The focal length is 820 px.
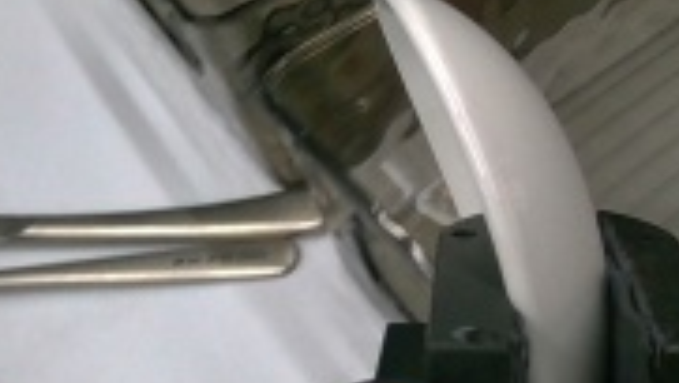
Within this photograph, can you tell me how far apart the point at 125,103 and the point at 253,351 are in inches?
4.81

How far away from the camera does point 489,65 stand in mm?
101

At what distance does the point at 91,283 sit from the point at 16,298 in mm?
25

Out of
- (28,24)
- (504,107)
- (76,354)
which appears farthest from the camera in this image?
(28,24)

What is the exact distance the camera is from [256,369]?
0.778 ft

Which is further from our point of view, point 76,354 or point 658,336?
point 76,354

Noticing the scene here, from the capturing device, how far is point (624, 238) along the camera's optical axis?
0.298ft

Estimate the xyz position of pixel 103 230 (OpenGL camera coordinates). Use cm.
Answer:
(-7.4, -1.3, -27.6)

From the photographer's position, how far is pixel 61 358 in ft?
0.841

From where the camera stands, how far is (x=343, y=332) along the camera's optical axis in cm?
23.7

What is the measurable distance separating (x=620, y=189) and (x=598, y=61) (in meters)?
0.051

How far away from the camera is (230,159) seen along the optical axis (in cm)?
28.9

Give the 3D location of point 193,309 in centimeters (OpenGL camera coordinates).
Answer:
(-4.3, -3.6, -25.5)

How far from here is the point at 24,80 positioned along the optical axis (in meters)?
0.339

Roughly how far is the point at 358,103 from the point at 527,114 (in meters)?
0.158

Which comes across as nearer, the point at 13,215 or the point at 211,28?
the point at 211,28

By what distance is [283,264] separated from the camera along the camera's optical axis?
0.833ft

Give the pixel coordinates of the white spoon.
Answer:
(512, 170)
